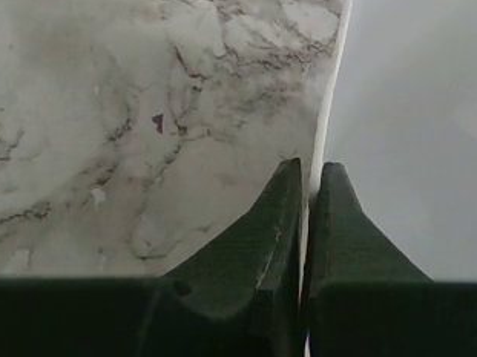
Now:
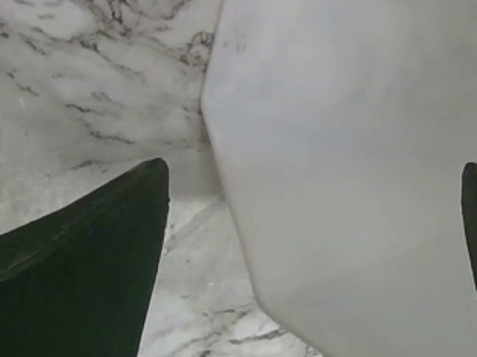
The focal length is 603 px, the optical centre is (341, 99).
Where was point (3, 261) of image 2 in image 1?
on the gripper
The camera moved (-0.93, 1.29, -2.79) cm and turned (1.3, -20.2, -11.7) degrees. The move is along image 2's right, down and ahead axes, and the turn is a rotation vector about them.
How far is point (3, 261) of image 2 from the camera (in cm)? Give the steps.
In image 1: it moves with the camera, so can't triangulate
Estimated depth: about 8.4 cm
